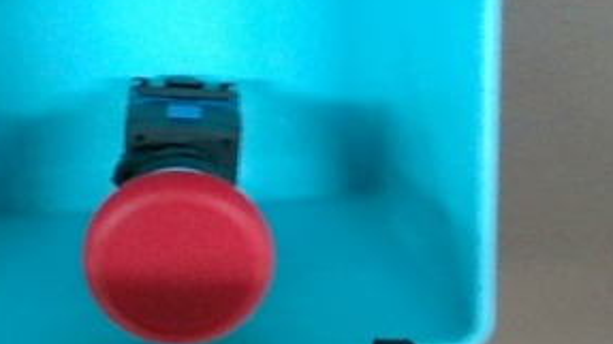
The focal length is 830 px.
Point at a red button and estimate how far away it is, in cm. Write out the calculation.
Pixel: (180, 244)
Opposite edges: (114, 193), (242, 321)
Size in the image = √((242 - 114)² + (321 - 193)²) = 181 px
Real size ≈ 3.8 cm
Distance = focal length × real size / size in the image = 830 × 3.8 / 181 = 17.4 cm
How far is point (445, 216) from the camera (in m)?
0.194
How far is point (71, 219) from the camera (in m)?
0.242
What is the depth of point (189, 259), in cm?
16.6
